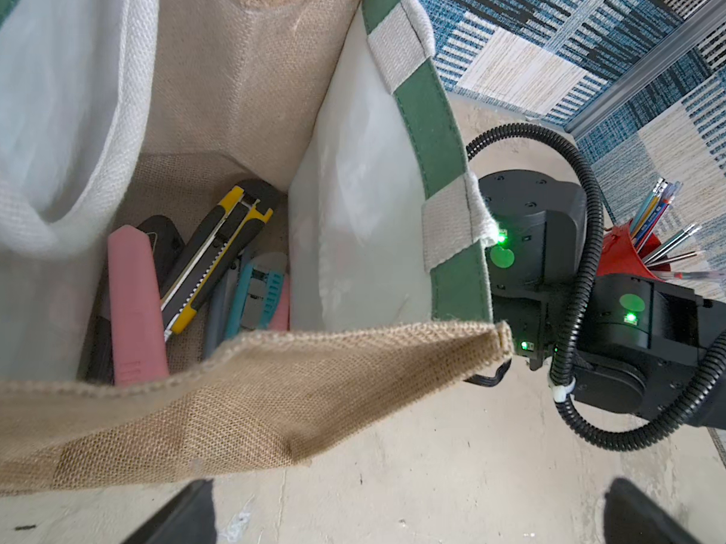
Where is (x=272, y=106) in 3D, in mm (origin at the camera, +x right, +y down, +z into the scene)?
(-60, -106, 284)

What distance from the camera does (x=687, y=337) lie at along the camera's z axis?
0.22 meters

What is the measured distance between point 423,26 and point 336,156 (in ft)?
0.29

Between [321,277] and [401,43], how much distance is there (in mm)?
144

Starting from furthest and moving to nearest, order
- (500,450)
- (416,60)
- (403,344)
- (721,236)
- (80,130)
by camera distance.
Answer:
(721,236) > (500,450) > (416,60) > (80,130) > (403,344)

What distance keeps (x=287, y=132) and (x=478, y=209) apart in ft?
0.62

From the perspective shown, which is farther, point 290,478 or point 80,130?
point 290,478

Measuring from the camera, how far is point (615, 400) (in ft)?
0.76

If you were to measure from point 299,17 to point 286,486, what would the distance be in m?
0.30

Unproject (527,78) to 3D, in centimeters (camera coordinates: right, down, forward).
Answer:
(29.7, -32.6, 68.3)

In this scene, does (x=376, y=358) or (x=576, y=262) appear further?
(x=576, y=262)

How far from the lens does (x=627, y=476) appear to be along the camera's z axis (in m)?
0.48

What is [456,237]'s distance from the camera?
0.17 metres

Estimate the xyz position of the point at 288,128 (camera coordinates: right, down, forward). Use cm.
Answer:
(-5.3, -10.0, 30.7)

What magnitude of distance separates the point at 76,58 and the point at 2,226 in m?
0.08

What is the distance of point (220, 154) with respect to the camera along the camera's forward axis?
32.1 cm

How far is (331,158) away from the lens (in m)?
0.27

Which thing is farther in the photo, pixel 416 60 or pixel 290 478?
pixel 290 478

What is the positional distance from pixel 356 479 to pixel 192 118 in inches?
11.27

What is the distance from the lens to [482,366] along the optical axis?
0.13 metres

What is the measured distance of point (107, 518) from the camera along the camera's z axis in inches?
10.45

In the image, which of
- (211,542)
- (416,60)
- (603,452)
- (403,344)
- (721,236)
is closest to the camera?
(211,542)

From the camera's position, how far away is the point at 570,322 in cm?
22.6
